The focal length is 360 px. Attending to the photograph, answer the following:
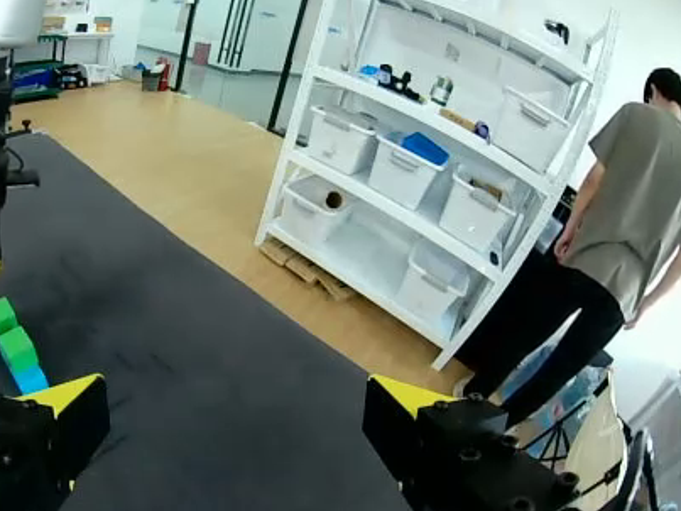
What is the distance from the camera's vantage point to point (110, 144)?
217.0 centimetres

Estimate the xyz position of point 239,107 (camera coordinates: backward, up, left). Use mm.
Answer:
(-3435, 1573, 1005)

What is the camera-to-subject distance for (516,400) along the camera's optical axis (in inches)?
50.04

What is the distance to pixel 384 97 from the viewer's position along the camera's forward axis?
1364 millimetres

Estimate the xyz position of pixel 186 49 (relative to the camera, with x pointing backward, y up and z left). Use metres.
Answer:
(-3.311, 2.379, 1.608)

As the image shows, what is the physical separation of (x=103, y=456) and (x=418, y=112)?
141.9 centimetres

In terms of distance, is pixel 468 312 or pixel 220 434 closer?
pixel 220 434

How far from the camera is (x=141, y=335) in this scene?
1.185 feet

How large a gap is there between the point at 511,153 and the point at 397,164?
0.47m

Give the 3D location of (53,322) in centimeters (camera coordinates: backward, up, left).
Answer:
(-31.2, -8.1, 32.8)

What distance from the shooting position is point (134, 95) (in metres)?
3.22

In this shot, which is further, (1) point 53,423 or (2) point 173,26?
(2) point 173,26

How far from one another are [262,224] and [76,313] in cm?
147.5

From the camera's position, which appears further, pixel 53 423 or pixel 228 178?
pixel 228 178

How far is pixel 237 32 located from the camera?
308.7 cm

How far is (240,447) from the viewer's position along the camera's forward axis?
1.021ft

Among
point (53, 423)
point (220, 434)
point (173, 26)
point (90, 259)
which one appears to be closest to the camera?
point (53, 423)

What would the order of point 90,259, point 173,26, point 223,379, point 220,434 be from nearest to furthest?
point 220,434
point 223,379
point 90,259
point 173,26

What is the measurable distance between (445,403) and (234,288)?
438 mm

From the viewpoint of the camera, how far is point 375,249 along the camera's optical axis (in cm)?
193.8

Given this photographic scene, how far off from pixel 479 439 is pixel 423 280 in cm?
151.0

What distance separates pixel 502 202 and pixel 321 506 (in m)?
1.35

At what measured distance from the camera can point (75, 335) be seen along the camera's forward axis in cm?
31.5
